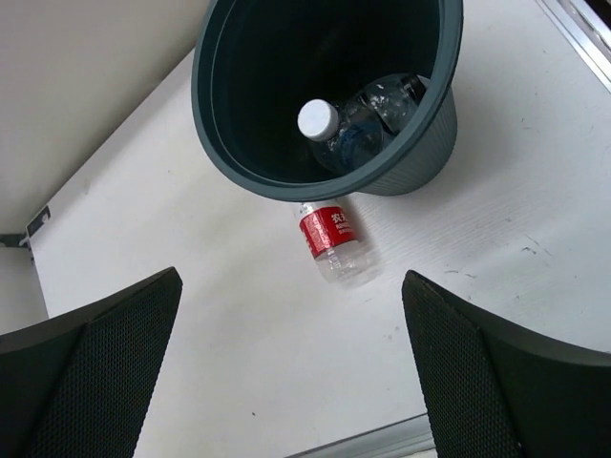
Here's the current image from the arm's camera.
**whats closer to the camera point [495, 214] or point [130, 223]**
point [495, 214]

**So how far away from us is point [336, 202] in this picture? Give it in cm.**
49.8 centimetres

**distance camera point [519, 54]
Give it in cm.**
42.8 centimetres

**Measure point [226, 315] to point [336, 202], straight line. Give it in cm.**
28.0 centimetres

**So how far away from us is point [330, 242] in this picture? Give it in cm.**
47.1 centimetres

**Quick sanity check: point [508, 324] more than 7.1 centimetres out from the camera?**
yes

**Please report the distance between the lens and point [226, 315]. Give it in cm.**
62.8 centimetres

